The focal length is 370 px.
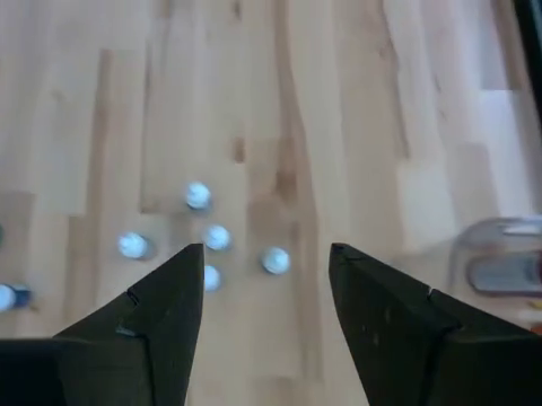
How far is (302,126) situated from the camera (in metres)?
0.328

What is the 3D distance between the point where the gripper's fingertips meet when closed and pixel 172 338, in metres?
0.047

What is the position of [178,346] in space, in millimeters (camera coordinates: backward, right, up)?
(-73, -19, -29)

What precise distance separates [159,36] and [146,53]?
0.022 m

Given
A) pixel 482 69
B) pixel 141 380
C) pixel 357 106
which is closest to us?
pixel 141 380

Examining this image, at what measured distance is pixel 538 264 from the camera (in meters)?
0.249

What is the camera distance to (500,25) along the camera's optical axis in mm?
381

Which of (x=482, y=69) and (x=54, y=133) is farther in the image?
(x=482, y=69)

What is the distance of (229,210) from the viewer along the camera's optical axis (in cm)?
30.3

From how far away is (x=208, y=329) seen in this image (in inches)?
11.00

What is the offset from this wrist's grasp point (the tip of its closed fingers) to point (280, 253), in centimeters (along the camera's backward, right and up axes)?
(-15.4, 0.5, -1.8)

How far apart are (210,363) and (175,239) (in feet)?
0.324

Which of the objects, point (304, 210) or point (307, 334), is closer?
point (307, 334)

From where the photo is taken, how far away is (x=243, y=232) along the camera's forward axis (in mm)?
300

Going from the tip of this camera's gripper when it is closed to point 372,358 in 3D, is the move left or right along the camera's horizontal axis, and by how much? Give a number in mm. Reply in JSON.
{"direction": "right", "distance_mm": 22}

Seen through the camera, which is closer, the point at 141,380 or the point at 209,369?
the point at 141,380

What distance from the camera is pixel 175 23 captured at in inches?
13.28

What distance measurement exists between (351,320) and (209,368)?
21.1 cm

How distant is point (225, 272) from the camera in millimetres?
291

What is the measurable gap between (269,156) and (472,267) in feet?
0.627

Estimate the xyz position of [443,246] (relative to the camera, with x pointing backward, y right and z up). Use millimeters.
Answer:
(-318, 143, -36)

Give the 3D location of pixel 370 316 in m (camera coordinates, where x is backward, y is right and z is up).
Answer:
(-0.087, 0.023, -0.026)

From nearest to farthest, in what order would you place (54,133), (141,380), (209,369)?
(141,380)
(209,369)
(54,133)

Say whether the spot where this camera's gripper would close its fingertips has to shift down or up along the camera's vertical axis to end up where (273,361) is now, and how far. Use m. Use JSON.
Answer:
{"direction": "down", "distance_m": 0.102}

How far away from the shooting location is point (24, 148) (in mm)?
293

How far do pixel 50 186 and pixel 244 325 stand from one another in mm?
195

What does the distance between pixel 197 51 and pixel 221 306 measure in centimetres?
22.8
